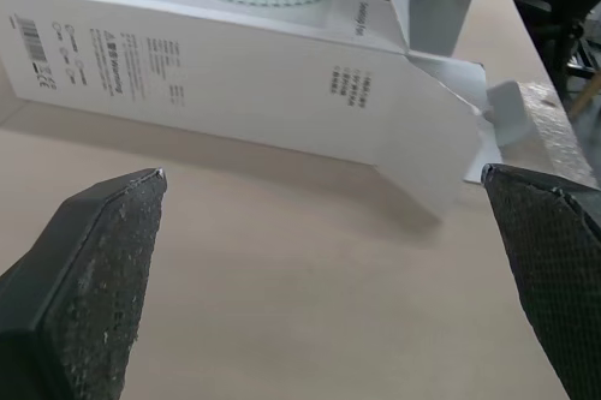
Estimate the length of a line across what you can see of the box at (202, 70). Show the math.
True span ~ 24.8 cm
Endpoints: (21, 98), (408, 39)
Apparent span = sqrt((408 - 21)**2 + (98 - 39)**2) = 391 px
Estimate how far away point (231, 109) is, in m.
0.287
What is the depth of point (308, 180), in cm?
28.1
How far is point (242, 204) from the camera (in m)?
0.258
